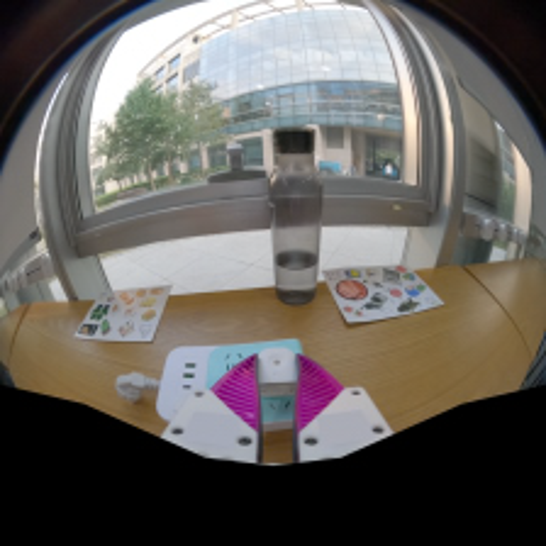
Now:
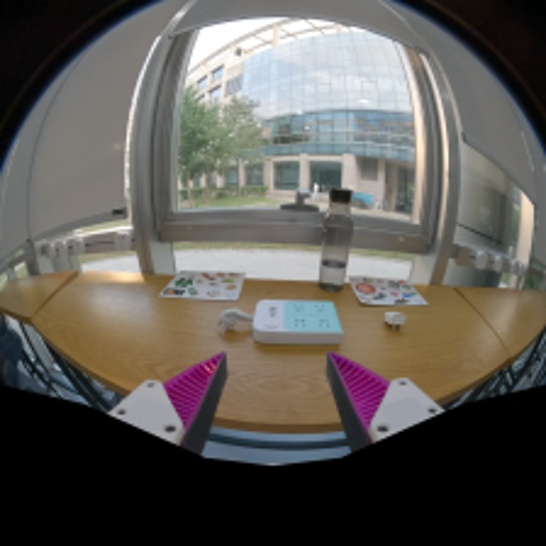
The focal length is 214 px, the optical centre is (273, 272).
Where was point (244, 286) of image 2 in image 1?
[166, 311]
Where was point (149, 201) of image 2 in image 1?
[58, 212]
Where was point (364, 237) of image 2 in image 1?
[341, 209]
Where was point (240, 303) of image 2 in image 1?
[155, 345]
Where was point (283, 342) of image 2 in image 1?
hidden
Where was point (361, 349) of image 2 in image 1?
hidden
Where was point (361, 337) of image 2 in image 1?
hidden
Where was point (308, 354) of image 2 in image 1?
hidden
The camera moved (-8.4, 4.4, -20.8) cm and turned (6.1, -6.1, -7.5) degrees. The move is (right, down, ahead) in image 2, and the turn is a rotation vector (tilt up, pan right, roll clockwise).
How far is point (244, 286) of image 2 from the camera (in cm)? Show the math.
In image 1: (166, 311)
Lens distortion: too large to triangulate
Depth ~ 55.5 cm
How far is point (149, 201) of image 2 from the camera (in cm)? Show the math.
In image 1: (58, 212)
Lens distortion: too large to triangulate
Depth ~ 55.3 cm
